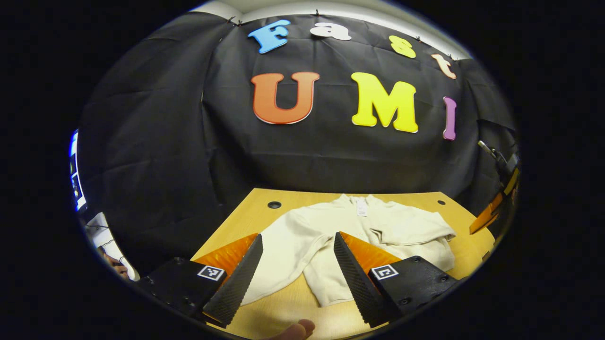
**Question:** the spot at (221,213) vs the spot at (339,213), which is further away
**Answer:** That's the spot at (221,213).

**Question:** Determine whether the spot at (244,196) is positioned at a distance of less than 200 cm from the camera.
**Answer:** Yes.

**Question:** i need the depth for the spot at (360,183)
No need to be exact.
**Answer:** Depth: 65 cm.

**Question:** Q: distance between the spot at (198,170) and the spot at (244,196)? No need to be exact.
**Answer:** Straight line: 29 cm.

